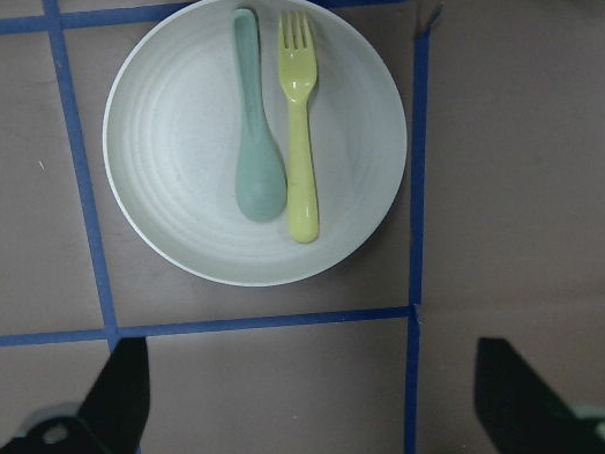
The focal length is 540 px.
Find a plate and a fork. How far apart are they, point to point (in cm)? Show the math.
Plate: at (172, 116), depth ≈ 37.3 cm
Fork: at (297, 58), depth ≈ 35.6 cm
Gap in the image plane ≈ 9.2 cm
Depth gap = 37.3 − 35.6 = 1.7 cm
Straight-line distance = √(gap in the image plane² + depth gap²) = √(9.2² + 1.7²) = 9.4 cm
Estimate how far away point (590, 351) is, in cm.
45.4
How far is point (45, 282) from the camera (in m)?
0.416
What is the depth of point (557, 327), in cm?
44.4
